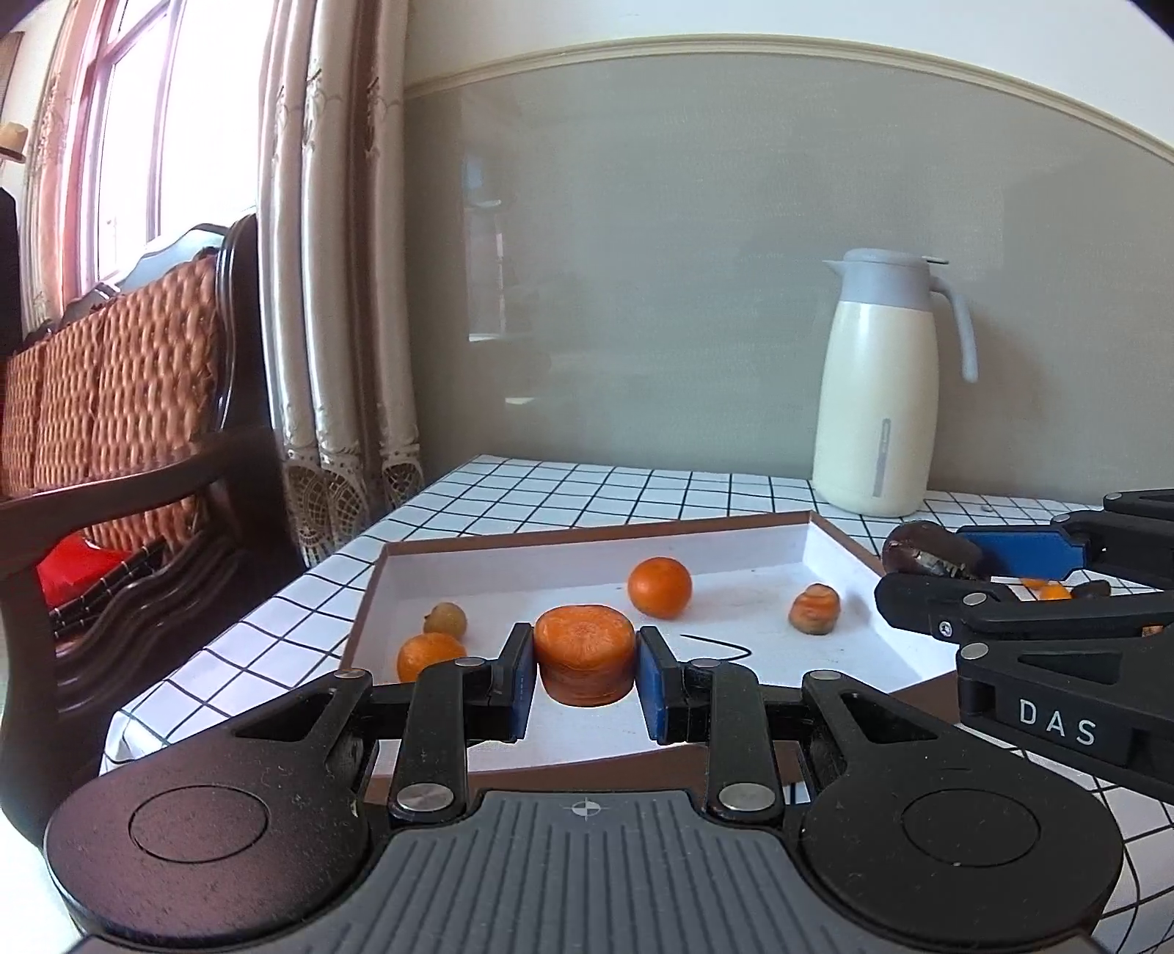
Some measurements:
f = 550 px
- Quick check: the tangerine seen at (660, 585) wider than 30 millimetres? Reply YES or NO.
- YES
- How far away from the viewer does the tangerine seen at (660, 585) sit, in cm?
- 34.8 centimetres
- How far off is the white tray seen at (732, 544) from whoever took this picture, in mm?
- 417 millimetres
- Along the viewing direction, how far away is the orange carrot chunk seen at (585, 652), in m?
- 0.136 metres
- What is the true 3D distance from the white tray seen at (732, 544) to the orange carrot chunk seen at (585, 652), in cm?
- 30.4 centimetres
